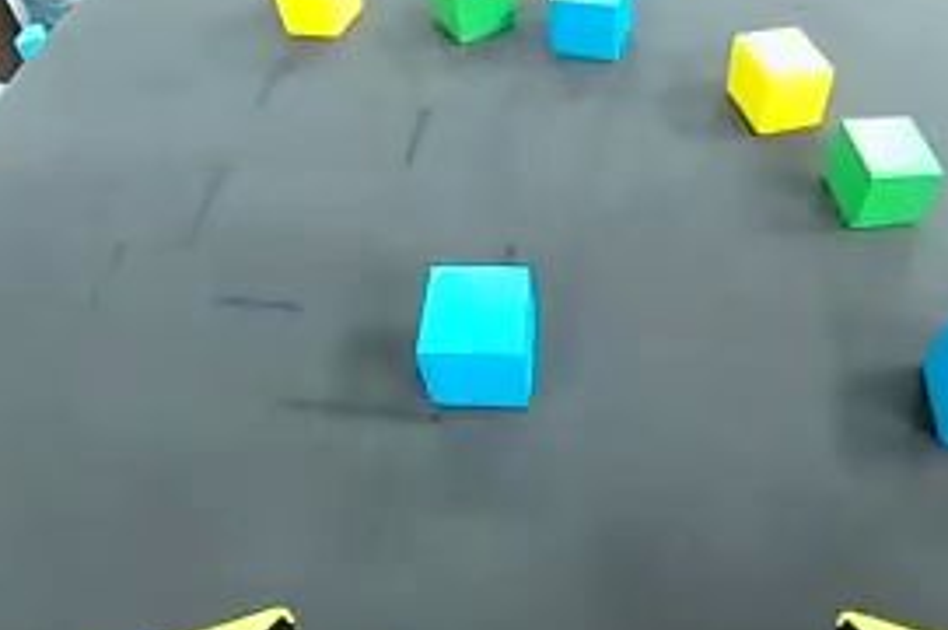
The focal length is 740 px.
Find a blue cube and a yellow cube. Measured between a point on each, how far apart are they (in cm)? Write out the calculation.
Blue cube: pixel (477, 313), depth: about 20.3 cm
Yellow cube: pixel (781, 78), depth: about 25.5 cm
Offset across the image: about 14.1 cm
Depth offset = 25.5 - 20.3 = 5.2 cm
Distance = sqrt(offset across the image^2 + depth offset^2) = sqrt(14.1^2 + 5.2^2) = 15.0 cm
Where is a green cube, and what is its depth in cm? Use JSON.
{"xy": [883, 173], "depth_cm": 22.9}
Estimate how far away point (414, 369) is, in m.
0.229
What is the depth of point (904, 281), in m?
0.241
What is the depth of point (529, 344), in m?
0.207
